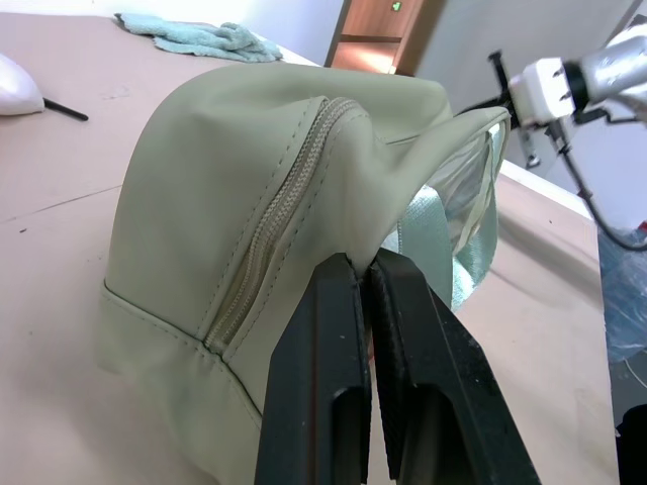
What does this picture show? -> It shows black gripper jaws holding a fold of a pale green, bag-like item on a table.
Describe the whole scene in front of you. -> A black gripper is pinching the fabric of a pale green item with a zipper, which rests on a light pinkish-beige table. A light blue cloth lies toward the back of the table, and part of a white and grey mechanical arm with a dark cable reaches in from the right. A doorway with a small green sign is visible in the background.
Work out whether the surface at [129, 78] or the zipper at [274, 232] is the more distant one. -> the surface at [129, 78]
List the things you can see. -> I can see a black gripper, a pale green zippered item, a table, a light blue cloth, a white object with a dark tip, part of a mechanical arm with a cable, and a doorway.
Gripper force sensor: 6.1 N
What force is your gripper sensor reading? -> My gripper force sensor reads 6.1 N.
How much distance separates the camera from the surface at [393, 466]? -> around 2.6 in
need distance the zipper at [274, 232] to the surface at [39, 130] -> around 12.7 in
